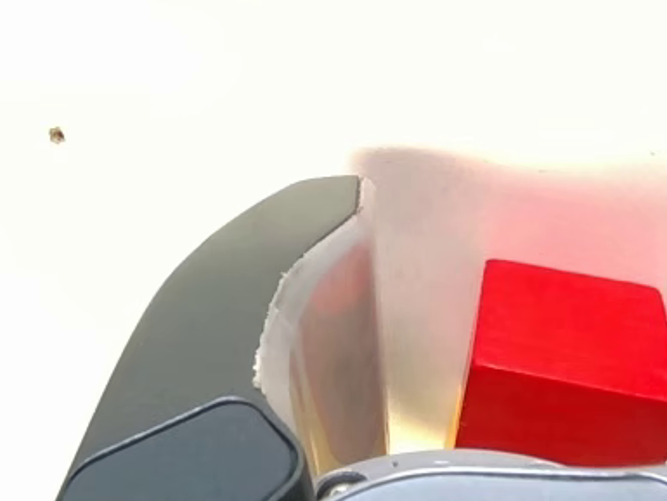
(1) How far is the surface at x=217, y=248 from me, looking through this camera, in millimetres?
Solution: 98 mm.
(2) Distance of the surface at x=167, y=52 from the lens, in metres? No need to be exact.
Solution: It's roughly 0.16 m from the lens.
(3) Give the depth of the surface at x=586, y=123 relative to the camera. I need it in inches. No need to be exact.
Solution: Its depth is about 5 in.
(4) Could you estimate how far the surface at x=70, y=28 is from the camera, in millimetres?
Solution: The depth is 160 mm.
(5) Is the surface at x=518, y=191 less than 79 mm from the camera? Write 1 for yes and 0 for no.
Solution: 0
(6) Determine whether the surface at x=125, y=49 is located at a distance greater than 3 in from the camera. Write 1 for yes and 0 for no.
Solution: 1
